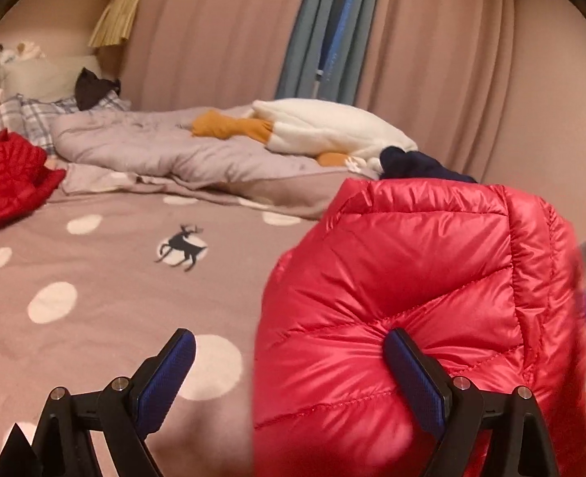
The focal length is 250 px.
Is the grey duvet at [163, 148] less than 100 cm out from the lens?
Yes.

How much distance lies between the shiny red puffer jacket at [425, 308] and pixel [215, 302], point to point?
Straight line: 20.1 cm.

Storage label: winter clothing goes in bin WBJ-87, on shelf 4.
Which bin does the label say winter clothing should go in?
Winter clothing should go in bin WBJ-87.

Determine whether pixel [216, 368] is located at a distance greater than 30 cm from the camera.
No.

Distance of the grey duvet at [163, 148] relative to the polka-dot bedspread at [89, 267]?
Straight line: 39.3 cm.

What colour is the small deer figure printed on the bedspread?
Black

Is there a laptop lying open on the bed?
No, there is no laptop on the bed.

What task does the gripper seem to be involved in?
It seems to be handling a puffy quilted garment over a bed.

